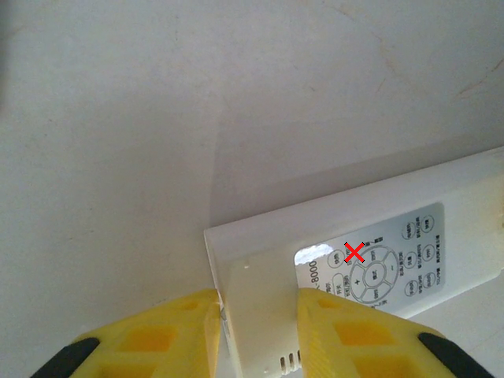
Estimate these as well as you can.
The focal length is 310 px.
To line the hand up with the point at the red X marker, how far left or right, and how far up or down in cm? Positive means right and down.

3.0, -1.2

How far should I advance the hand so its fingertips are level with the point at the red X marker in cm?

1.0

